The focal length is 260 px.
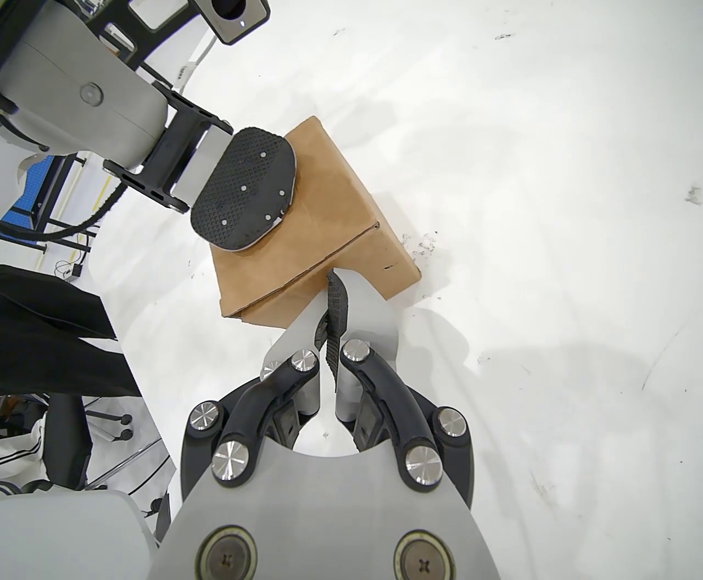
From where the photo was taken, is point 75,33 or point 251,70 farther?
point 251,70

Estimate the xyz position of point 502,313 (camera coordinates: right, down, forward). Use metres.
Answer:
(0.088, 0.014, 0.138)

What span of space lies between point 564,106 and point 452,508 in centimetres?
21.0

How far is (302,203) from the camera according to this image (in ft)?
0.424

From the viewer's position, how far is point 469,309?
14.7 cm

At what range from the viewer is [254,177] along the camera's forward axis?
0.407 feet

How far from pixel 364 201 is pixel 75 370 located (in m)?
0.881

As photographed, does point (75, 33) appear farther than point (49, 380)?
No

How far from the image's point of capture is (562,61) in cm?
14.6

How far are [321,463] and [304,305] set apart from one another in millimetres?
85

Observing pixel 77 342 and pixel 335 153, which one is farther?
pixel 77 342

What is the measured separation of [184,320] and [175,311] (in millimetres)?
23

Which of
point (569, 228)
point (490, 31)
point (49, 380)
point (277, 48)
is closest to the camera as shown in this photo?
point (569, 228)

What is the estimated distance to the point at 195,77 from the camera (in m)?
0.423

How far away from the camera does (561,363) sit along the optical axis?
0.395ft

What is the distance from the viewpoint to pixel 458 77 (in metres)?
0.181

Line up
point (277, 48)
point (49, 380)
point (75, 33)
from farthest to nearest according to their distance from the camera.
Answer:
point (49, 380) > point (277, 48) > point (75, 33)

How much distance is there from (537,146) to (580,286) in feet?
0.283

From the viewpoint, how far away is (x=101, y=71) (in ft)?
0.315

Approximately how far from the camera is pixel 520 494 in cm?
11.7

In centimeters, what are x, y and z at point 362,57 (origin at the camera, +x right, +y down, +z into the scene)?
(2.3, -21.6, 23.5)

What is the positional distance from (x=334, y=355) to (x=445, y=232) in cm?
10.7

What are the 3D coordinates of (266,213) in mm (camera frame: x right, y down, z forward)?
(-35, -35, 127)
